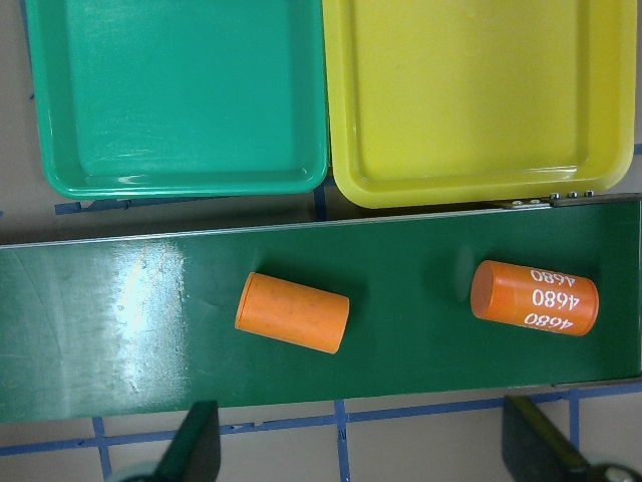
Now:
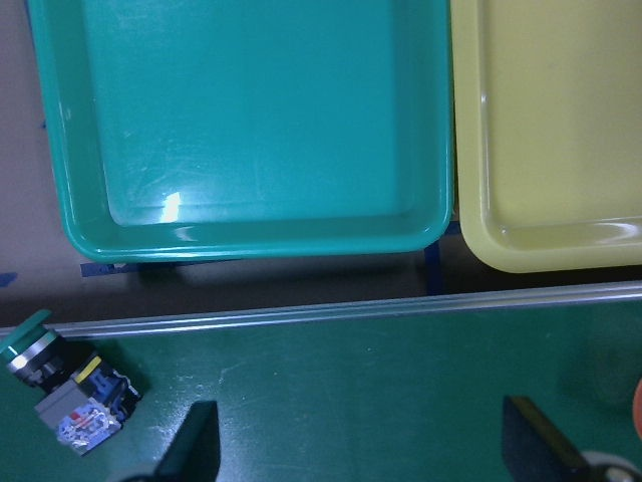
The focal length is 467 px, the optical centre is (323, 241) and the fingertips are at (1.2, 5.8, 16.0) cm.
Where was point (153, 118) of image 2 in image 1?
[115, 94]
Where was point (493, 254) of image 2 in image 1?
[357, 195]
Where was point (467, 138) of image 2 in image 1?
[336, 115]
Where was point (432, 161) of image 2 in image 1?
[315, 131]
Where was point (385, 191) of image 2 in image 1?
[285, 153]
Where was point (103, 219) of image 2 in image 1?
[75, 167]
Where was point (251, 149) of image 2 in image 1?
[187, 120]
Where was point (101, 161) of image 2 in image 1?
[75, 123]
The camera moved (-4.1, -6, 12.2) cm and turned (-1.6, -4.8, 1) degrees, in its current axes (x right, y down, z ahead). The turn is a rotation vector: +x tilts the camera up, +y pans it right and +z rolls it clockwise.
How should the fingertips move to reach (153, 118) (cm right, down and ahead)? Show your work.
Match in image 1: (115, 94)
Lens distortion: small
Corrected for the turn = (115, 94) rotated by (1.6, 4.8, -1) degrees = (156, 88)
Disparity in y = 88 − 118 = -30 px
Pixels from centre = 88 − 241 = -153 px
Depth = (focal length × move down − pixels from centre × move ahead) / disparity = (467 × (-6) − (-153) × 12.2) / (-30) = (-2802 − (-1866.6)) / (-30) = -935.4 / (-30) = 31.2 cm
Right of the camera = (x − centre x) × depth / focal length = (153 − 323) × 31.2 / 467 = -11.4 cm
Down from the camera = (y − centre y) × depth / focal length = (118 − 241) × 31.2 / 467 = -8.2 cm
Offset = (right, down, depth) − fingertips = (-11.4, -8.2, 31.2) − (1.2, 5.8, 16.0) = (-12.6, -14.0, 15.2) cm
Between the fingers? no
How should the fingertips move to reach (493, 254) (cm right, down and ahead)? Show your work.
Match in image 1: (357, 195)
Lens distortion: small
Corrected for the turn = (357, 195) rotated by (1.6, 4.8, -1) degrees = (396, 180)
Disparity in x = 396 − 493 = -97 px
Pixels from centre = 396 − 323 = 73 px
Depth = (focal length × move right − pixels from centre × move ahead) / disparity = (467 × (-4.1) − 73 × 12.2) / (-97) = (-1914.7 − 890.6) / (-97) = -2805.3 / (-97) = 28.9 cm
Right of the camera = (x − centre x) × depth / focal length = (493 − 323) × 28.9 / 467 = 10.5 cm
Down from the camera = (y − centre y) × depth / focal length = (254 − 241) × 28.9 / 467 = 0.8 cm
Offset = (right, down, depth) − fingertips = (10.5, 0.8, 28.9) − (1.2, 5.8, 16.0) = (9.3, -5.0, 12.9) cm
Between the fingers? no
